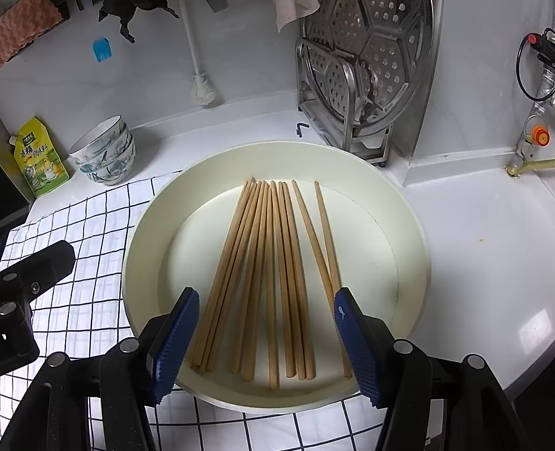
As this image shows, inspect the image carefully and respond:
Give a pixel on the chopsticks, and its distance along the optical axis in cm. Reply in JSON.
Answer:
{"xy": [269, 279], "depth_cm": 26.5}

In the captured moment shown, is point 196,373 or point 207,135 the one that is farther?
point 207,135

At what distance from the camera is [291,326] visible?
0.235 meters

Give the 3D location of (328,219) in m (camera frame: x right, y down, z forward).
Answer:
(0.060, -0.007, 0.311)

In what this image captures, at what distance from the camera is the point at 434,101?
275mm

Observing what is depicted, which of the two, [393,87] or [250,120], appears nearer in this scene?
[393,87]

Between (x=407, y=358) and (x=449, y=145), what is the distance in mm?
398

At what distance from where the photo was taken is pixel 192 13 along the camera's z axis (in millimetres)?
330

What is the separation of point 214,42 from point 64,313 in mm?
509

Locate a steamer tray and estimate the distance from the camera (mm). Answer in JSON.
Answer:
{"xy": [369, 34], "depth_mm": 238}

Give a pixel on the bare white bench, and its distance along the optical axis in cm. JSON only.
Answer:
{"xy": [481, 241], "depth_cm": 30.2}

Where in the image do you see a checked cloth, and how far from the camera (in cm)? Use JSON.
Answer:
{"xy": [93, 241], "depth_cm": 34.7}

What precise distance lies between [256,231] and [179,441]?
9.84 inches

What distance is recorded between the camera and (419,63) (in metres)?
0.189

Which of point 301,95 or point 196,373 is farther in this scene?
point 301,95

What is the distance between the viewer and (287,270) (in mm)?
270

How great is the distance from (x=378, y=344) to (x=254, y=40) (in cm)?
50.6

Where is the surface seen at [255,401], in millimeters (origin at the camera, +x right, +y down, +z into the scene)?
(-16, 136, 172)

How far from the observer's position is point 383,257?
0.275 m

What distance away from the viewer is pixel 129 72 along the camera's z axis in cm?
38.1

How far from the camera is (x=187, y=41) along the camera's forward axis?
371 millimetres

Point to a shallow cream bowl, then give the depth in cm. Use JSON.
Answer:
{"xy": [412, 249], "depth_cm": 23.8}
